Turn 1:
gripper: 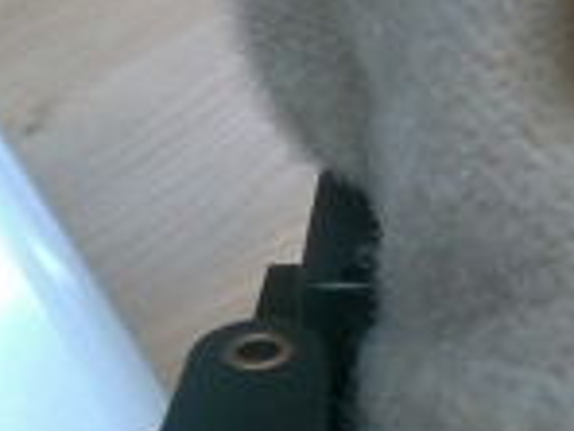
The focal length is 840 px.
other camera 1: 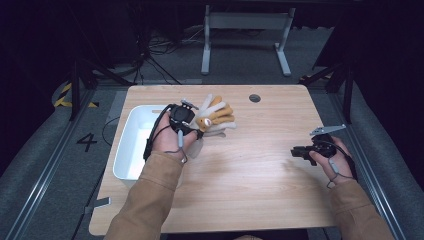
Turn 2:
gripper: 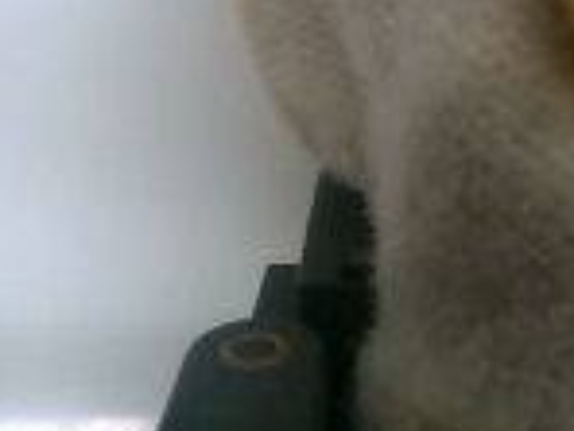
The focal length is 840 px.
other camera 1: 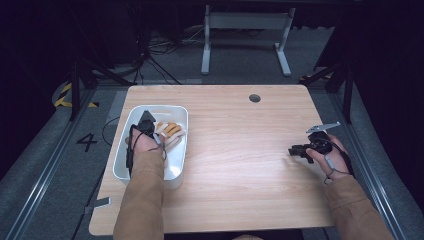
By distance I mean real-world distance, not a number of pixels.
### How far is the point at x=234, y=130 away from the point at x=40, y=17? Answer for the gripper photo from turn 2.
31 mm

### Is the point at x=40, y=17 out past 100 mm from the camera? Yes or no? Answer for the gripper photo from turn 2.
yes

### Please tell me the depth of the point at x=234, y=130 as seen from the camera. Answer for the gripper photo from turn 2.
130 mm

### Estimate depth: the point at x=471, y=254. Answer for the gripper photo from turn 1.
68 mm

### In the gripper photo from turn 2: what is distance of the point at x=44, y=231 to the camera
130 mm

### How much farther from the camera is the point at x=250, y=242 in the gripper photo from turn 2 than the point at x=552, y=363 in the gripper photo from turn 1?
68 mm

